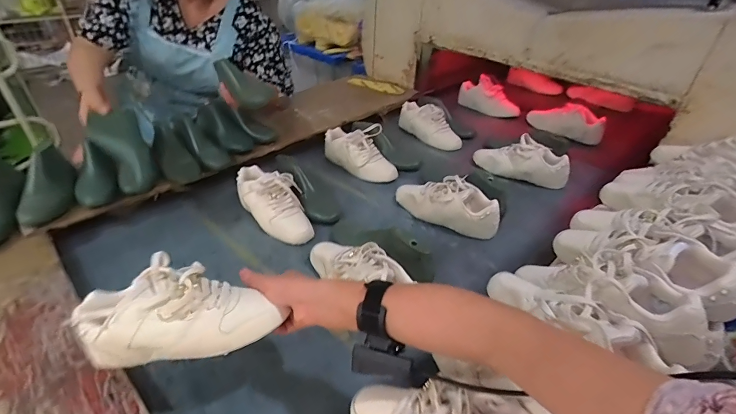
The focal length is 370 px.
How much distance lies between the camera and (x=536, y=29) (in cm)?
115.4

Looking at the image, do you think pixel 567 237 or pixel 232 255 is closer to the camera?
pixel 567 237

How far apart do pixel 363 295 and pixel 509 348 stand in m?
0.162

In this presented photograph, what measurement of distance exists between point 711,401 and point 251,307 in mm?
422

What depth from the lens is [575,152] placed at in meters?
1.281

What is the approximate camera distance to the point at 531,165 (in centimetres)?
108.1

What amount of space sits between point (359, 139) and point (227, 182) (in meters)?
0.391

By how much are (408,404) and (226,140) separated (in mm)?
893

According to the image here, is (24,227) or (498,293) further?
(24,227)

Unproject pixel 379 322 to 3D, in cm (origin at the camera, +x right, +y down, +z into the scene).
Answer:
(1.3, 12.4, 40.1)

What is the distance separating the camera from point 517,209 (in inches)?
38.14

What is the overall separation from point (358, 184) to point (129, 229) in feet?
1.863

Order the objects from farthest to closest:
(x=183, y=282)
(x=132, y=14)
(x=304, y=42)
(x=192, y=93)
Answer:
1. (x=304, y=42)
2. (x=192, y=93)
3. (x=132, y=14)
4. (x=183, y=282)

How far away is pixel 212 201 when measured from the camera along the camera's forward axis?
0.950 meters

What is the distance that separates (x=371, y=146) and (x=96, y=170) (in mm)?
679

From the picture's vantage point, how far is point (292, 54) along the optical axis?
7.750 feet

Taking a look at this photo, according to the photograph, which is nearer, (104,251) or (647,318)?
(647,318)

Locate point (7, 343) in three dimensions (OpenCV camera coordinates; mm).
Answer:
(-539, 203, 560)

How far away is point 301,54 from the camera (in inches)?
92.62

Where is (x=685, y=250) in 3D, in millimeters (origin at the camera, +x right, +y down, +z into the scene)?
(460, 63, 544)

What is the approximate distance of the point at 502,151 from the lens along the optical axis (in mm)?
1153

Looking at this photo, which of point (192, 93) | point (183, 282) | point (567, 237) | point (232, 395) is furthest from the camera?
point (192, 93)

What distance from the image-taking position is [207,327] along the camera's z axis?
0.448 m
